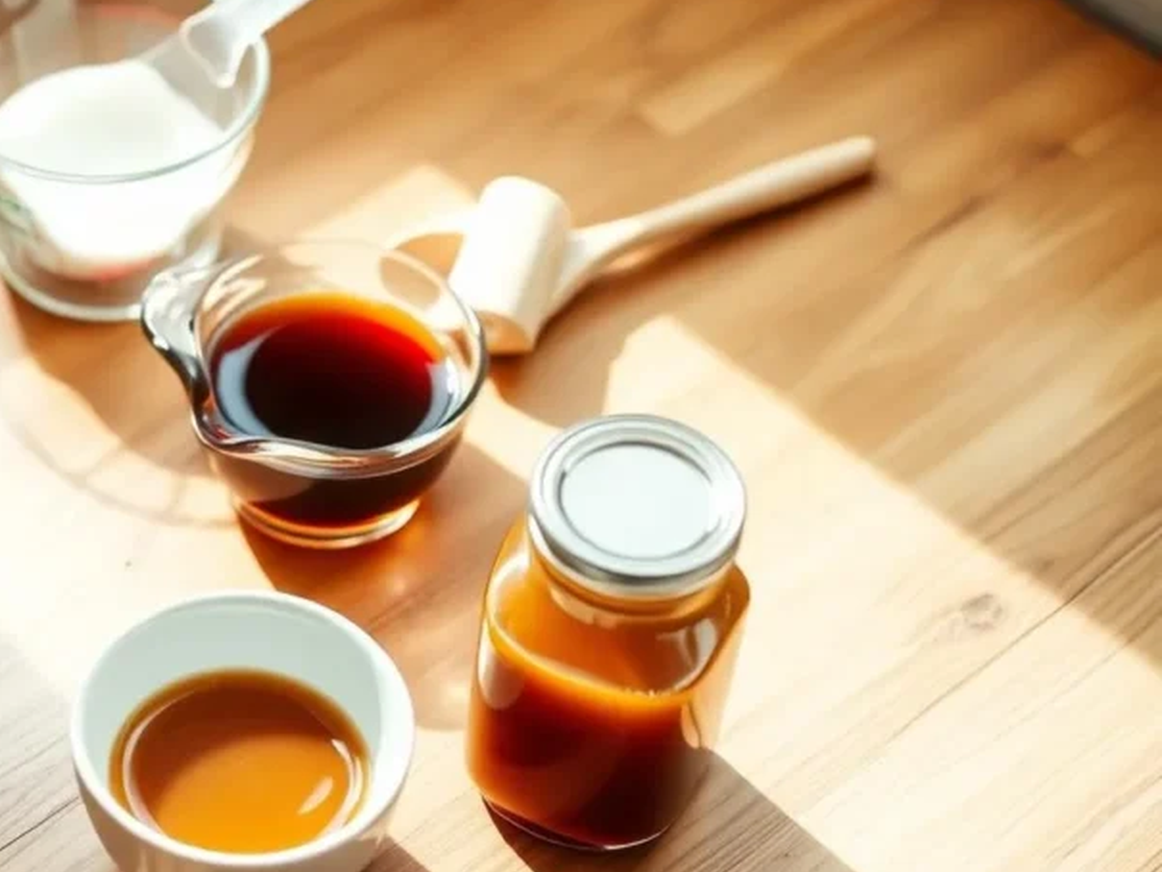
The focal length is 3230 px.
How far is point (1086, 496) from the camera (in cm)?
94.5
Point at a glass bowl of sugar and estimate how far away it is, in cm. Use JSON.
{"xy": [93, 129], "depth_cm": 99.5}
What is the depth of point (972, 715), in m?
0.897
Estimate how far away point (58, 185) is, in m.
0.960
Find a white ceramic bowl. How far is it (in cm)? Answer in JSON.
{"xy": [267, 652], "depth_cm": 87.4}
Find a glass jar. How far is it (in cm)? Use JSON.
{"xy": [607, 636], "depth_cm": 81.9}
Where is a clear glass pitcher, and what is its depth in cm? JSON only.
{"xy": [306, 465], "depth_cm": 89.9}
